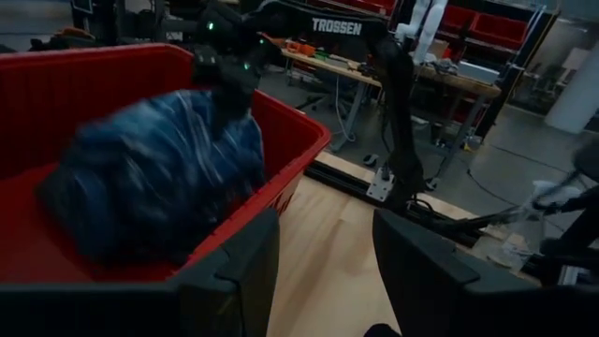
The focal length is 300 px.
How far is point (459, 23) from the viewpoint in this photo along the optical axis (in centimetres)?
377.0

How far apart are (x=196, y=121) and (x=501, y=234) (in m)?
0.614

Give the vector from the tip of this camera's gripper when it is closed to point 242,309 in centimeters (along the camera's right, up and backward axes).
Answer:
(-2.2, -0.9, 4.8)

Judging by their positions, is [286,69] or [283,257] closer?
[283,257]

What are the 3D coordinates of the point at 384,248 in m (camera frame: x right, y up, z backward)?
(0.026, -0.024, -0.094)

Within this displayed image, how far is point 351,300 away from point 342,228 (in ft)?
0.628

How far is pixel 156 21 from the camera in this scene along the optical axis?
338.2 centimetres

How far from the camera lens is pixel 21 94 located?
1.545ft

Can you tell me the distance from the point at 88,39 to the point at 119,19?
0.671m

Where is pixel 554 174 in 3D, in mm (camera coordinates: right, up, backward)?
(3311, -37, -3921)

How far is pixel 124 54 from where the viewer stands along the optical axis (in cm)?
58.8

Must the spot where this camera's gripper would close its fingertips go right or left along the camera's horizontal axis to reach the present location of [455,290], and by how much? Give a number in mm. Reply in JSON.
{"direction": "right", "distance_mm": 20}

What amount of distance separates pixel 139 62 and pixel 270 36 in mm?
305

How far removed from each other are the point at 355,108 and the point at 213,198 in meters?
2.880

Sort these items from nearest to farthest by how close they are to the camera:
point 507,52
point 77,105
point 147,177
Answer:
point 147,177 < point 77,105 < point 507,52

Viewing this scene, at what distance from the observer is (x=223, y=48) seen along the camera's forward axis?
512 millimetres

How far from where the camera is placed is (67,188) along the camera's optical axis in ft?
1.432

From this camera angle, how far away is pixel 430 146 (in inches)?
134.90

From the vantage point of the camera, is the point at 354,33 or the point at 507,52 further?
the point at 507,52

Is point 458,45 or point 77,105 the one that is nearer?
point 77,105

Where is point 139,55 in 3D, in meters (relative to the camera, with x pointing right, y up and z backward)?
(-0.333, 0.239, -0.619)

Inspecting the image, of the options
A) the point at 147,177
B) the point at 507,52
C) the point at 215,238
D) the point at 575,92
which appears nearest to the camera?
the point at 215,238

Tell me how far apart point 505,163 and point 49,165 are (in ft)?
14.873

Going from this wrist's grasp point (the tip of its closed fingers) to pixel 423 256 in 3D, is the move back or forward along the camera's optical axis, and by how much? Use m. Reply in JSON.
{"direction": "back", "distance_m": 0.038}

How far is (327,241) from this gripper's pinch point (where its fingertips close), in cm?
55.7

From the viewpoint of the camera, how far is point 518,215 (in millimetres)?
581

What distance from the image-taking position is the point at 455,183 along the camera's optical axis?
3.051m
